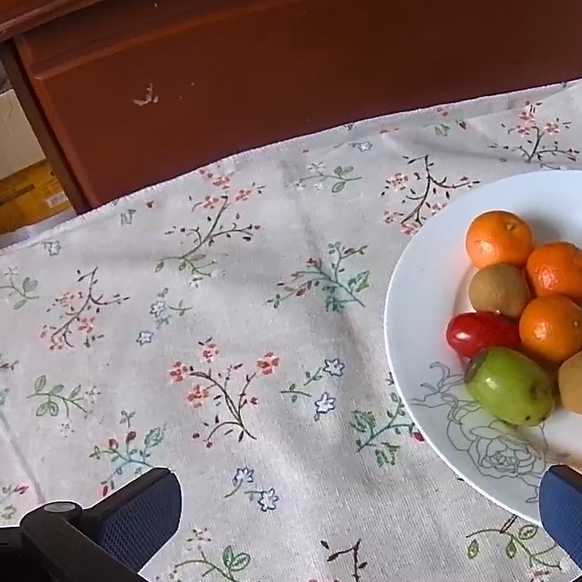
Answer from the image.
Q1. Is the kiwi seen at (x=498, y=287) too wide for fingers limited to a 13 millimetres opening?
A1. Yes.

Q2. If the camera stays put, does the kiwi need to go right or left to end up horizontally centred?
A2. Left.

